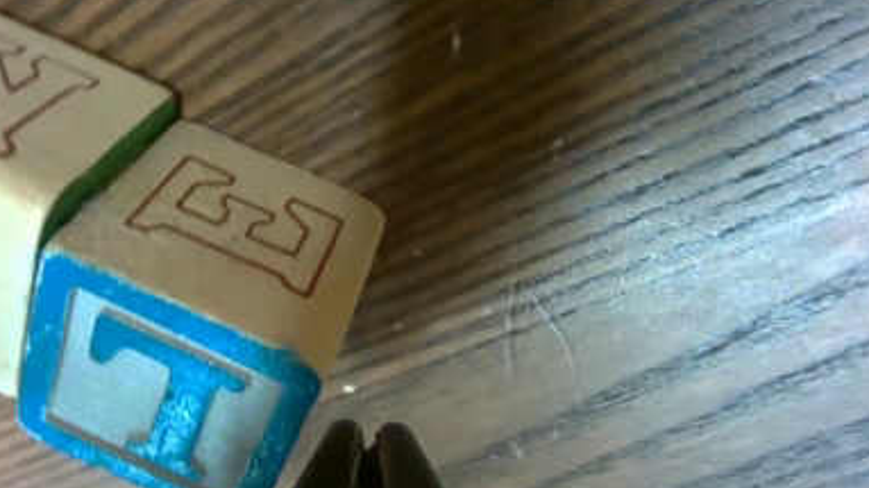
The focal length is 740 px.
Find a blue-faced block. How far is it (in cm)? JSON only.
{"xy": [203, 271], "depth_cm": 7.8}
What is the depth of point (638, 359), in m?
0.099
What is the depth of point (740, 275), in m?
0.090
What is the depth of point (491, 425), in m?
0.111
